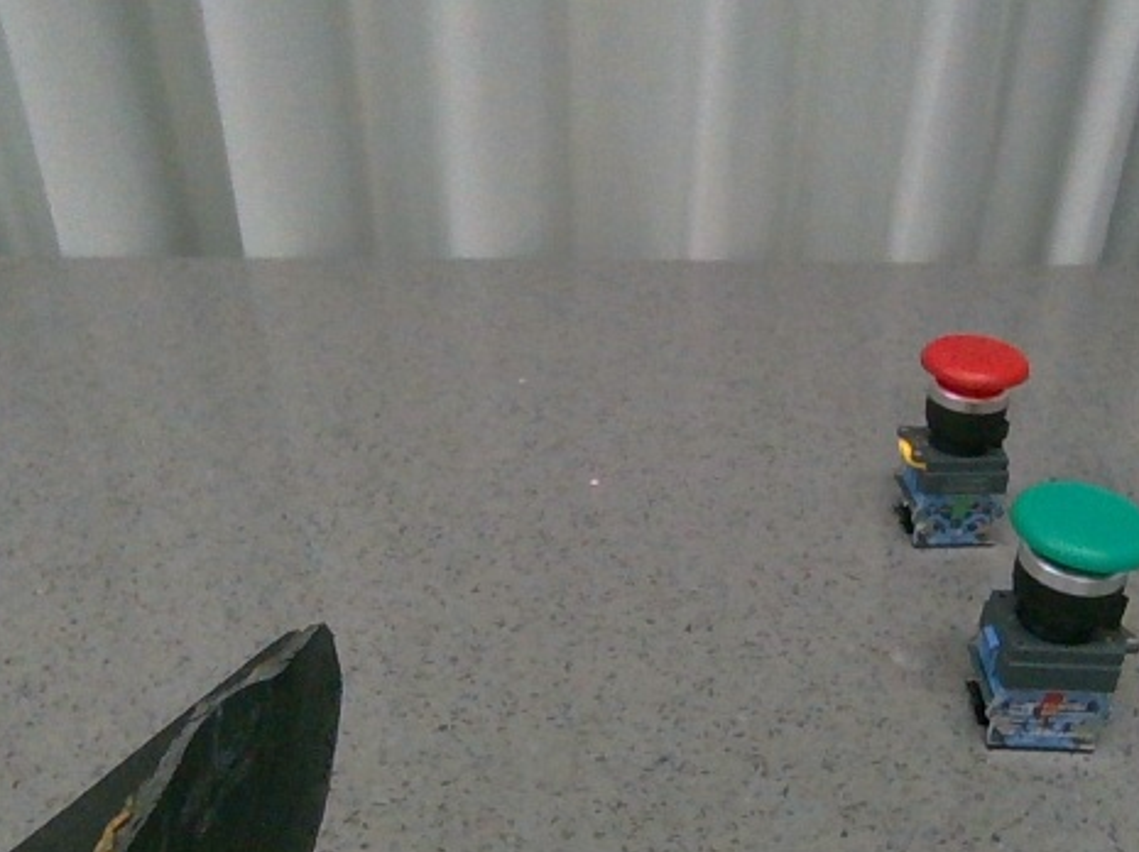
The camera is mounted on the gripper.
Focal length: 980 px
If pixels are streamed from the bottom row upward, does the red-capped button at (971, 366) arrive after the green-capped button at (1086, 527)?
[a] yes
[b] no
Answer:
a
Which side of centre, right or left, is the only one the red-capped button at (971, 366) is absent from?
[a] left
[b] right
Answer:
a
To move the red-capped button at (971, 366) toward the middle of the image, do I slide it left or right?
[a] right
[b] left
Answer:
b
